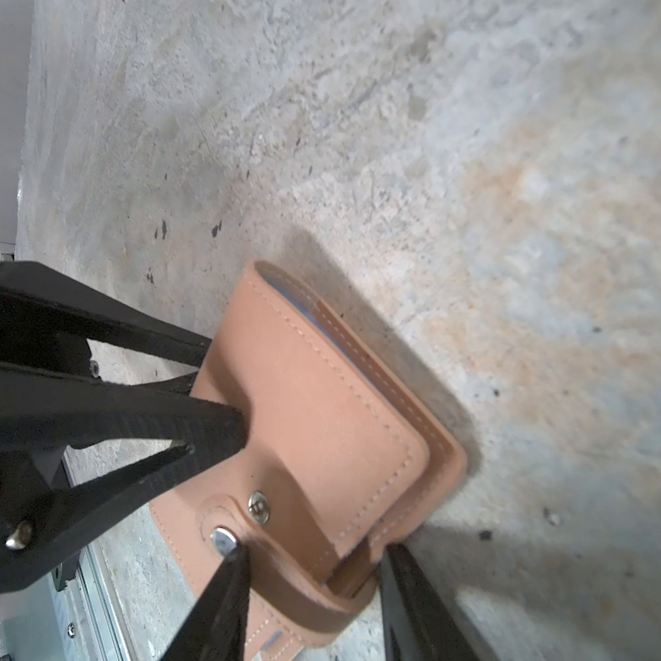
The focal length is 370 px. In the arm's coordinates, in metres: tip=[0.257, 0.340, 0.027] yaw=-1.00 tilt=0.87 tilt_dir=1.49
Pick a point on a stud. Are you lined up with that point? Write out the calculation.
Stud: at (258, 508)
Spot straight below the gripper: (311, 569)
Gap right in the image: about -0.018 m
Gap up in the image: about 0.011 m
Image right, in the arm's axes = (cos(yaw), sin(yaw)) = (cos(-1.00), sin(-1.00)) = (0.540, -0.841)
Image up, in the arm's axes = (-sin(yaw), cos(yaw)) = (0.841, 0.540)
Move = gap right * image right + gap up * image up = -0.018 * (0.540, -0.841) + 0.011 * (0.841, 0.540) = (0.000, 0.021) m
Target = tip + move = (0.257, 0.340) + (0.000, 0.021) = (0.257, 0.361) m
Distance to move = sqrt(0.000^2 + 0.021^2) = 0.021 m
Lined up (within 0.02 m)? 0.021 >= 0.02, so no
